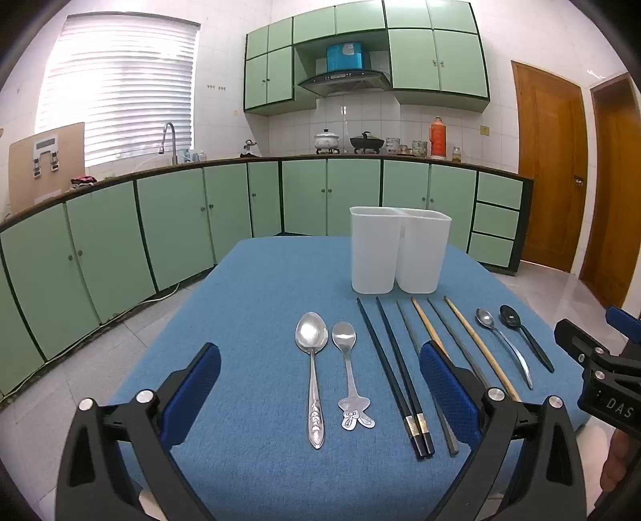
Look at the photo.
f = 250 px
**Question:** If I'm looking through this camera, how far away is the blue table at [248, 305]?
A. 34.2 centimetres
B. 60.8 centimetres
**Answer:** A

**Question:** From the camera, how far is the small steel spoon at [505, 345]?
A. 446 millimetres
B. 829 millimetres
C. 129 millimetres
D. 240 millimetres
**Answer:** D

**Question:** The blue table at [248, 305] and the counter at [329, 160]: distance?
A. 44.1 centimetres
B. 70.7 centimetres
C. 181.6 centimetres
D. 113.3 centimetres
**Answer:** C

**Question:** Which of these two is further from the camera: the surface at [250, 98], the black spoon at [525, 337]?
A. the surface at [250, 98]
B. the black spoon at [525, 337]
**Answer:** A

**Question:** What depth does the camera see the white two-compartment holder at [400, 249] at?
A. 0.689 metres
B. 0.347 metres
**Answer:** B

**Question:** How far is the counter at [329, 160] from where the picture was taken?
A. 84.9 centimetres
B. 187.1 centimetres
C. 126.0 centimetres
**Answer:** B

